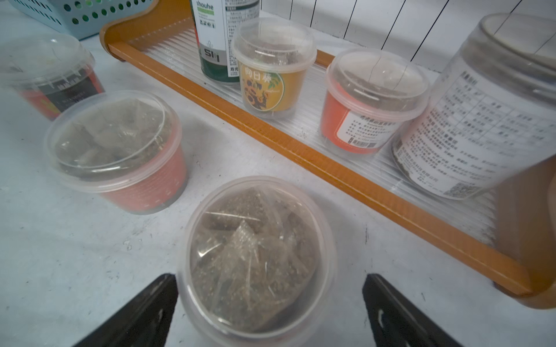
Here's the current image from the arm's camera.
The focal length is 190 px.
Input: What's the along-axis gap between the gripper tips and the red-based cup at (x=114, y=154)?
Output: 5.1 centimetres
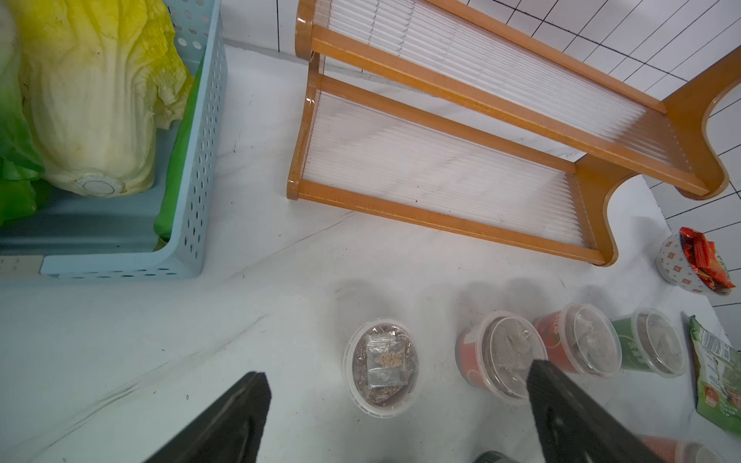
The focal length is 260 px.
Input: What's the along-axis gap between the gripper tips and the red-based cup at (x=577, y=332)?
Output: 15.1 centimetres
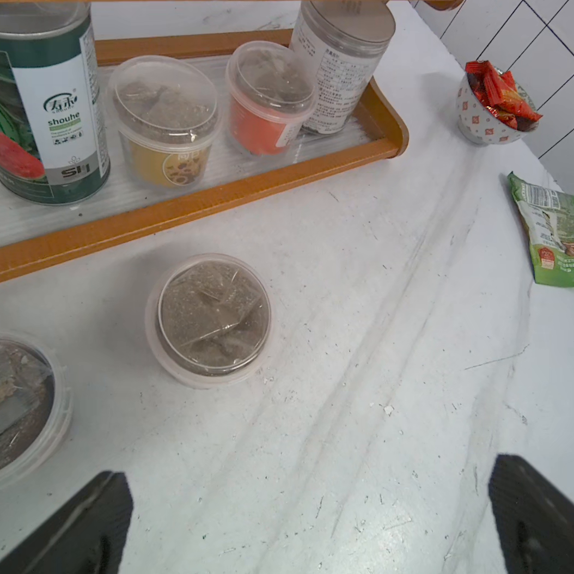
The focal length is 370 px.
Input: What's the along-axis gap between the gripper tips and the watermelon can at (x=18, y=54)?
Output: 13.5 centimetres
